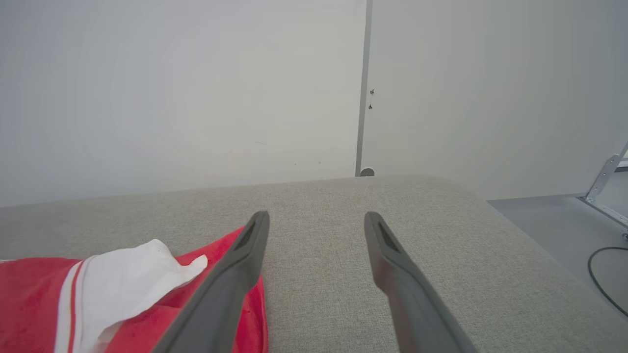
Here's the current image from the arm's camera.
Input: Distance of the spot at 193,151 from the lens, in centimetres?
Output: 58.2 centimetres.
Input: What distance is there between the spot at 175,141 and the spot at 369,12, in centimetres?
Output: 52.4 centimetres.
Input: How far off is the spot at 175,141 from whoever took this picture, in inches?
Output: 22.3 inches.
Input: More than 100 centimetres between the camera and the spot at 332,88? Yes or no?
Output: No.
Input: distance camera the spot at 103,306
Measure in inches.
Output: 7.7 inches.
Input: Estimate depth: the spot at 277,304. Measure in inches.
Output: 9.0 inches.
